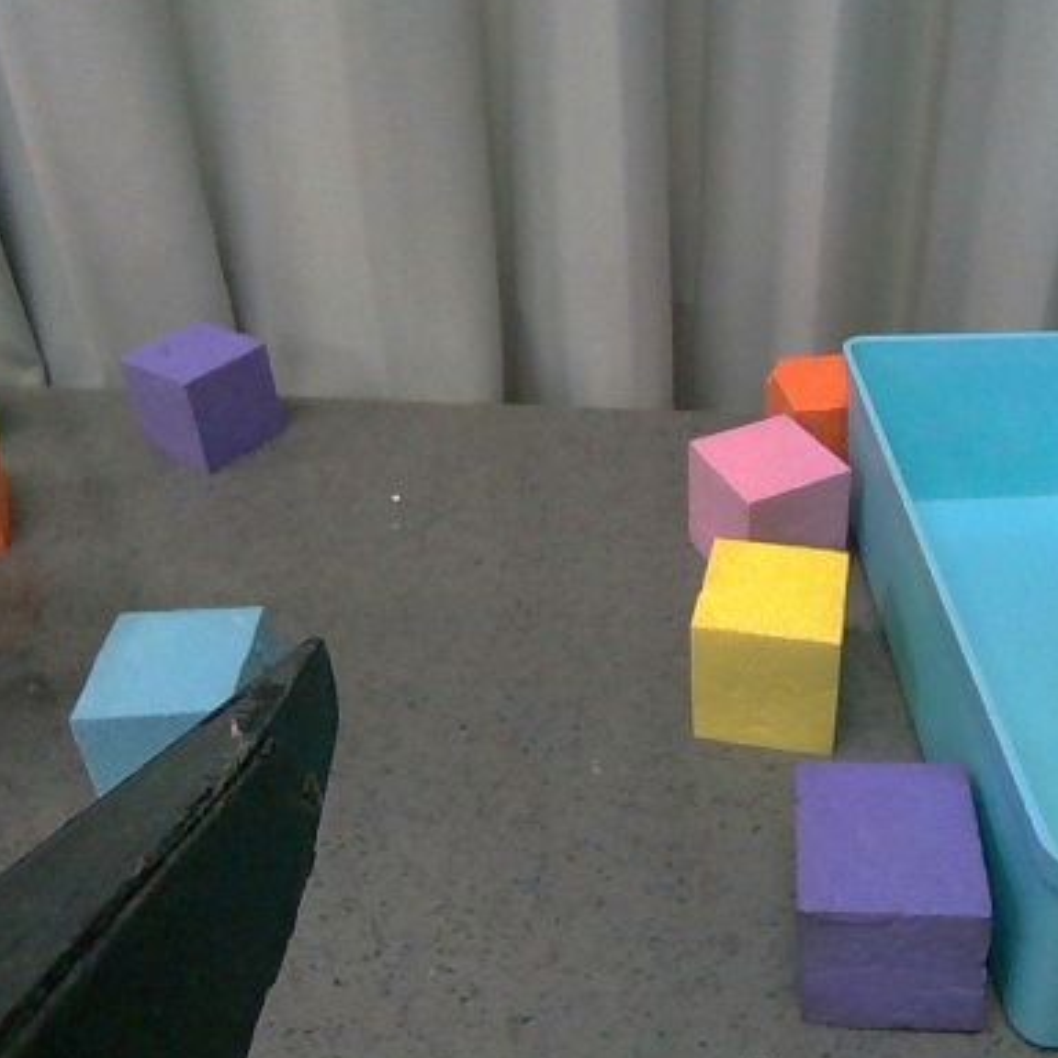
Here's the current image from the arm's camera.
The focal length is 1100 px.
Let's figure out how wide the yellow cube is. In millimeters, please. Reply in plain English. The span of the yellow cube from edge to edge is 58 millimeters.
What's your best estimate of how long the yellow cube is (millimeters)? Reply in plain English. From one end to the other, the yellow cube is roughly 84 millimeters.
